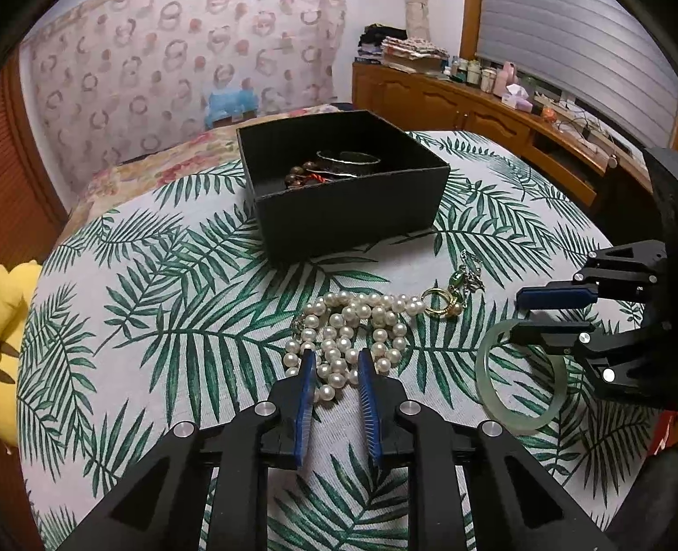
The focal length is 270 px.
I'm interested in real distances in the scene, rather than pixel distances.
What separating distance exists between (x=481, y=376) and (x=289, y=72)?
7.027ft

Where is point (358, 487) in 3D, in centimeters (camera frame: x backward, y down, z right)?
(-9.5, 9.7, 0.9)

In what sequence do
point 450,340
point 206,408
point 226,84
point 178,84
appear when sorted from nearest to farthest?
point 206,408 → point 450,340 → point 178,84 → point 226,84

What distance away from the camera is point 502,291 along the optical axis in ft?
0.549

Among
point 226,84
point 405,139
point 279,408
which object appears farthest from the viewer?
point 226,84

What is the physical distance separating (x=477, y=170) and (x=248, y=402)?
13.14 inches

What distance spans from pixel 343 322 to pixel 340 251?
59mm

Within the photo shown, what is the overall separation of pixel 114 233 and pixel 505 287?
35.7 centimetres

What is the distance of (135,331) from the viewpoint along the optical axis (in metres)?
0.140

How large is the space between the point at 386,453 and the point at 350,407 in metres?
0.062

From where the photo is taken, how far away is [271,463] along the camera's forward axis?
61mm

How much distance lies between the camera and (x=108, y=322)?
14.2cm

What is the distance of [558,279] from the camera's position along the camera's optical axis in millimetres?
177

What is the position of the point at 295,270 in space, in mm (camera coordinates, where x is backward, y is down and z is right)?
(-174, -3, -28)

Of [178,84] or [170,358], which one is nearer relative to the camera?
[170,358]

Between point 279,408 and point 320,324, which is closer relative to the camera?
point 279,408

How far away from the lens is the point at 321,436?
11.1 centimetres

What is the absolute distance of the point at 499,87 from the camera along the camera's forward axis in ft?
3.374

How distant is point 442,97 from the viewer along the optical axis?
1183 millimetres

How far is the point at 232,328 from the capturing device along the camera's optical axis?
0.478ft

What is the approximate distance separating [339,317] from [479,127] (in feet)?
4.615

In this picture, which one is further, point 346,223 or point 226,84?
point 226,84

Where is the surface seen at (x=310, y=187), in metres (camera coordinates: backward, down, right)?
(-0.135, -0.046, -0.015)
